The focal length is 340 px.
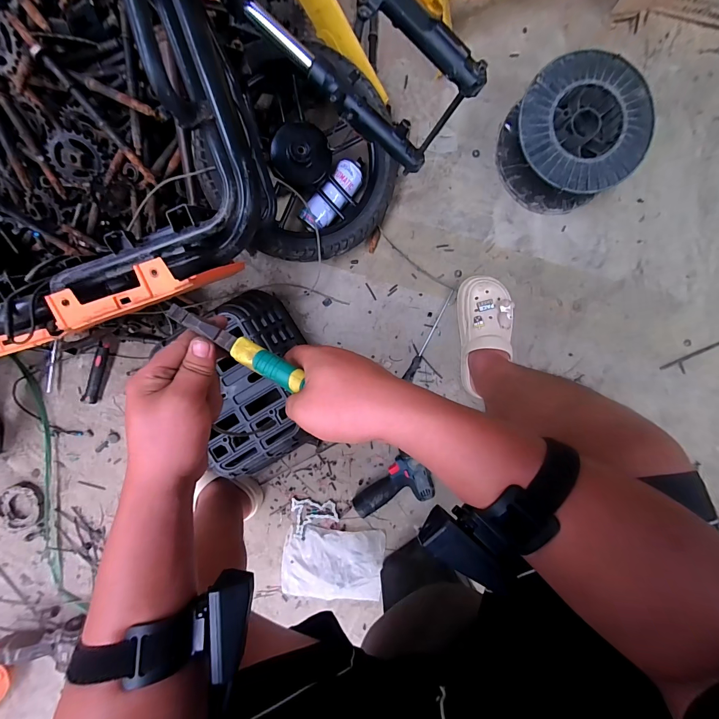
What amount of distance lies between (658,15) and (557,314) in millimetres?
709

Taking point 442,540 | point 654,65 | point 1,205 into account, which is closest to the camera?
point 442,540

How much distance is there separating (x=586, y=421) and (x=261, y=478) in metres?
0.741

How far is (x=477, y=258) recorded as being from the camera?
801mm

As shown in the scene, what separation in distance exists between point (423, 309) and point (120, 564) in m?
0.703

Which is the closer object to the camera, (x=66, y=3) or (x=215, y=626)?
(x=215, y=626)

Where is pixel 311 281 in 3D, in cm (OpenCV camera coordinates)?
(-11.3, -18.3, 79.3)

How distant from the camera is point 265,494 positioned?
84.1 centimetres

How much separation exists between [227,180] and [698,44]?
44.57 inches

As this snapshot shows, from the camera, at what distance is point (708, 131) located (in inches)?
31.69

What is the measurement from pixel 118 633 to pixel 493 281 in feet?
2.574

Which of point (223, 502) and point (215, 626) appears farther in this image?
point (223, 502)

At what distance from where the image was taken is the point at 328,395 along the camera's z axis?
24.4cm

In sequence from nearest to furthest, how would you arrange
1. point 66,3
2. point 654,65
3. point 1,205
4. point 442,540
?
point 442,540 < point 66,3 < point 1,205 < point 654,65

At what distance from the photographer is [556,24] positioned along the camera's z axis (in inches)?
30.09

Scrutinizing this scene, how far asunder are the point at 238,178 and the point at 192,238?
0.122 meters

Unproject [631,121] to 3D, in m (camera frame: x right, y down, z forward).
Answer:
(0.547, -0.479, 0.675)

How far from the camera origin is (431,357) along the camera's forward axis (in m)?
0.816

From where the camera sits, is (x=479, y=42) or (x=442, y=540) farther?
(x=479, y=42)

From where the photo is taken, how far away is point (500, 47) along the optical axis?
2.515 ft

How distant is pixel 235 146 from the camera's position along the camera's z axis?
0.489 m

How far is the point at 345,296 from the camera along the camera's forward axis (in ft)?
2.622

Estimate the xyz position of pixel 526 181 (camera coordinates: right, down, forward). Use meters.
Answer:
(0.381, -0.408, 0.768)
